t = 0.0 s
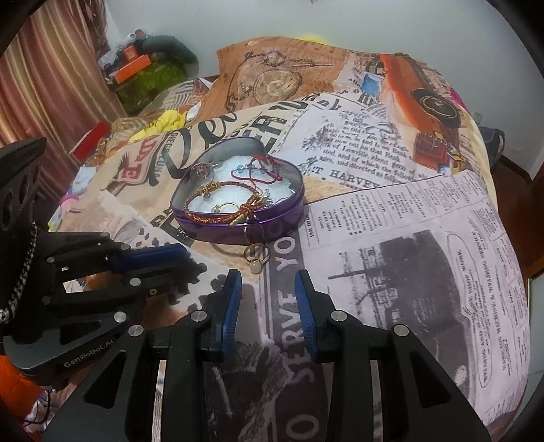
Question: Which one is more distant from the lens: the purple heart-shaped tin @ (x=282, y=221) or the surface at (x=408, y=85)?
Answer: surface at (x=408, y=85)

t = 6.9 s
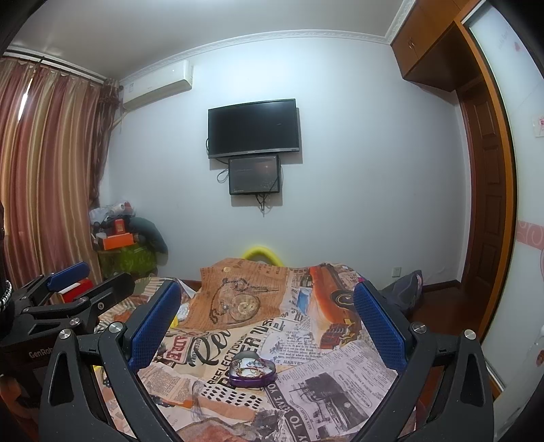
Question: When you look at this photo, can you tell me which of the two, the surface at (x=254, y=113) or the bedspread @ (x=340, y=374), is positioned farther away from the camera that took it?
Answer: surface at (x=254, y=113)

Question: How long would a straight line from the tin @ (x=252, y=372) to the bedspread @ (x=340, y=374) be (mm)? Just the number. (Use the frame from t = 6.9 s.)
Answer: 190

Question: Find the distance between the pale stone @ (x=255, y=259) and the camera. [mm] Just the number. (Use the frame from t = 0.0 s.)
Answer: 149

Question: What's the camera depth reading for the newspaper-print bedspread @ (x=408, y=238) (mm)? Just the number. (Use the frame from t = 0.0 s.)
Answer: 134

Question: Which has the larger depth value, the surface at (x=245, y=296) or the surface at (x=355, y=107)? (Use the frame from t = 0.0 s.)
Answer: surface at (x=355, y=107)

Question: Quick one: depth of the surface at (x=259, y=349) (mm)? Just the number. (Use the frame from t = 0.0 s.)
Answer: 103

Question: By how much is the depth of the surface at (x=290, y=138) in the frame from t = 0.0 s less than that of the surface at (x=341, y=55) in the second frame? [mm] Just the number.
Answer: 1125

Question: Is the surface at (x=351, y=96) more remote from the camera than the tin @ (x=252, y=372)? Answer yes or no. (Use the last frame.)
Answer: Yes

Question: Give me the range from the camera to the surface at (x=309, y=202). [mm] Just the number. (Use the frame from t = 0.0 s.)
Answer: 174

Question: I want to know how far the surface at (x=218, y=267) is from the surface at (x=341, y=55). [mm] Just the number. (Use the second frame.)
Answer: 2014

